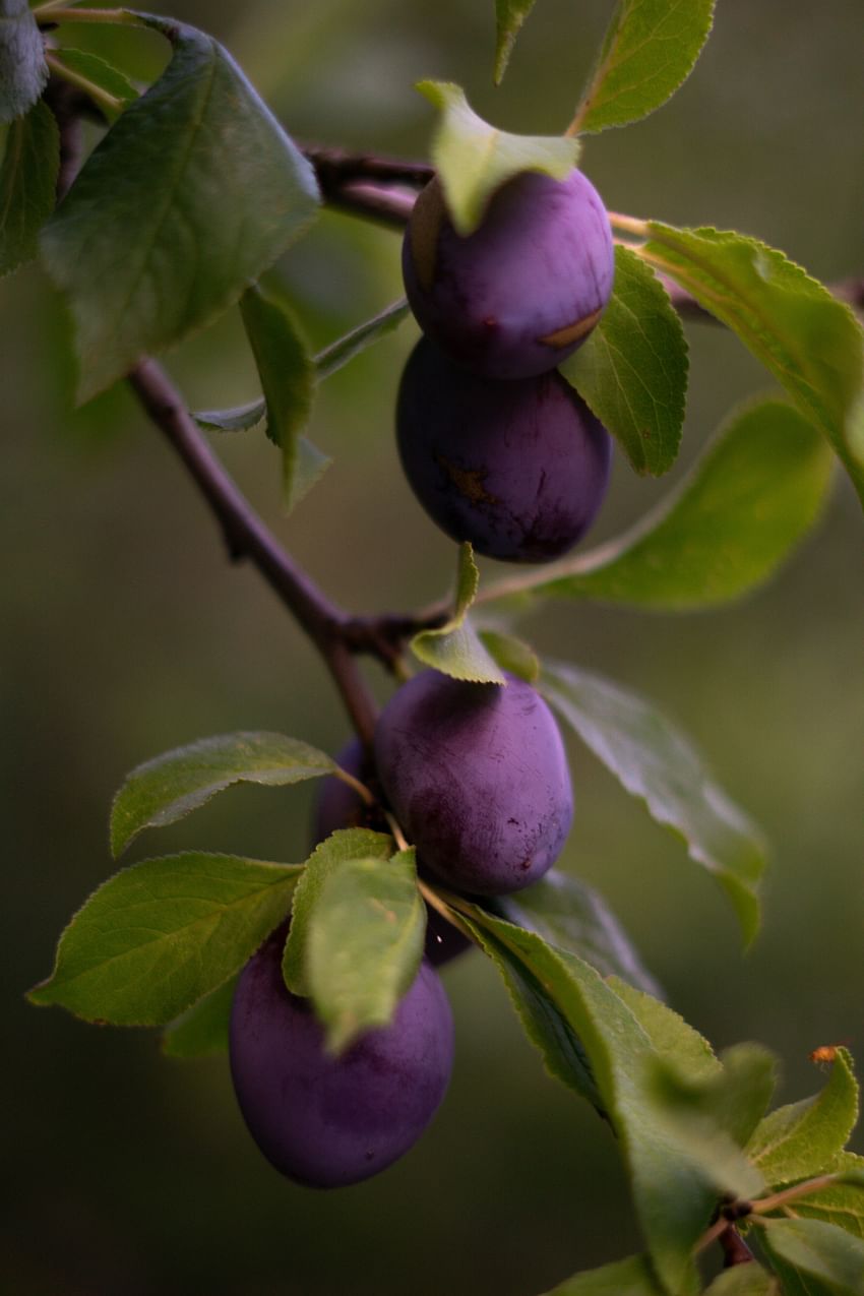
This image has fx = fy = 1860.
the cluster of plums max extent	172 mm.
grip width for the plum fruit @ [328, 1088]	36 mm.
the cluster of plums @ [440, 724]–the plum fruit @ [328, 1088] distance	63 mm.
